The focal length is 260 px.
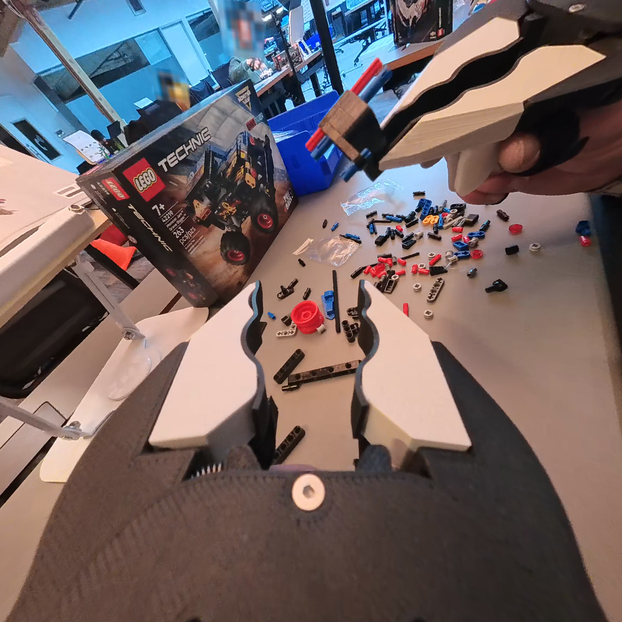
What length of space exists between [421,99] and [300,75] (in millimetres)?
3420

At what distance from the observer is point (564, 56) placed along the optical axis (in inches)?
4.74

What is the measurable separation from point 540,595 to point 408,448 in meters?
0.03

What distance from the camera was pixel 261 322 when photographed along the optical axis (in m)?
0.31

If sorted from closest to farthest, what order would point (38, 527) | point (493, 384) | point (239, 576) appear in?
point (239, 576) → point (493, 384) → point (38, 527)

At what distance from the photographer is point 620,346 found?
168 millimetres

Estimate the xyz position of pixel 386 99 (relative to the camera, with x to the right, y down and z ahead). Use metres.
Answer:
(0.807, -2.249, 2.773)

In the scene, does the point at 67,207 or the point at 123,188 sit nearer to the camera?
the point at 123,188

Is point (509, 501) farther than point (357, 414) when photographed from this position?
No

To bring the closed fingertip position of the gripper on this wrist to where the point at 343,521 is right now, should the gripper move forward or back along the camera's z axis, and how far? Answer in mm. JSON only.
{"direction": "back", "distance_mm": 106}

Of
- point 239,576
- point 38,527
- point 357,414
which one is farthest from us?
point 38,527

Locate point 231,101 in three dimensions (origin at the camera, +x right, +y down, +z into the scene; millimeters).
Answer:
(-103, -269, 336)

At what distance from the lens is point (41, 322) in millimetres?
1036

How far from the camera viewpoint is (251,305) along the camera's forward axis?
0.11 metres

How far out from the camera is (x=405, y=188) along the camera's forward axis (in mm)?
385

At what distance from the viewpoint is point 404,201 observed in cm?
36.8

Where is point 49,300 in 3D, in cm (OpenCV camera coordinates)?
(-103.7, -4.0, 103.6)

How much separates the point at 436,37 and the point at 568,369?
5.263 ft

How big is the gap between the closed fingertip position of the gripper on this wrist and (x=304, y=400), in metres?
0.12

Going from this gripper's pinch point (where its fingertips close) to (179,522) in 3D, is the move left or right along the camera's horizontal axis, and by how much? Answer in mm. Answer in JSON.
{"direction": "left", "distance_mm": 23}

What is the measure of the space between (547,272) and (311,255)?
25.1 cm

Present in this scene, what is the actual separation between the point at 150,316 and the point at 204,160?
0.879 feet

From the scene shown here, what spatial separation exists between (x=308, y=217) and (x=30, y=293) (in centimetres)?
35.5

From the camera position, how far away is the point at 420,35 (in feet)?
4.00

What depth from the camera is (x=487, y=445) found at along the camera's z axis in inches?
2.38

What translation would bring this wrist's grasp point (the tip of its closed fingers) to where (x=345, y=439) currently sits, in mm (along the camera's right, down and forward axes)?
(26, 113, 45)

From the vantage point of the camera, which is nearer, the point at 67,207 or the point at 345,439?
the point at 345,439
